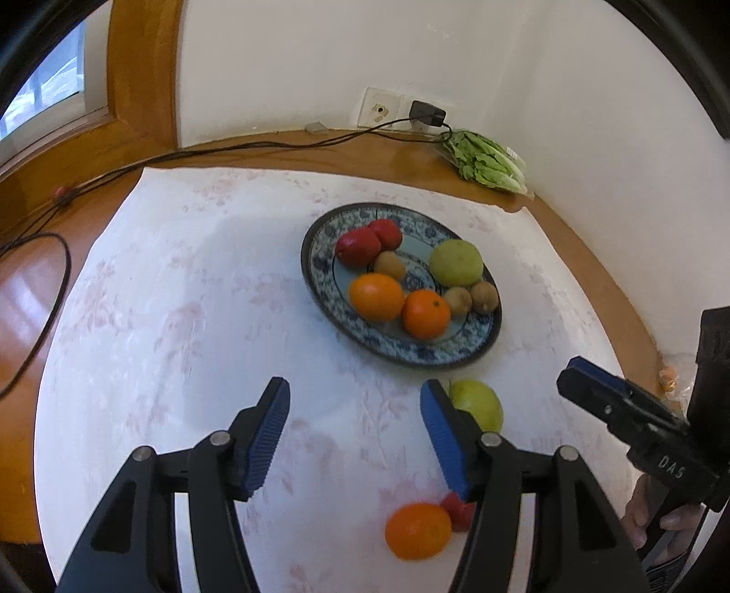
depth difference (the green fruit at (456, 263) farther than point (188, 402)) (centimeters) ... 8
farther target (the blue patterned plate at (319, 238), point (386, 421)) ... blue patterned plate at (319, 238)
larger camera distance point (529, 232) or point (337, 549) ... point (529, 232)
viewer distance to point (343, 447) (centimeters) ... 14
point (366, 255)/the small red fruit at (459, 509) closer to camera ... small red fruit at (459, 509)
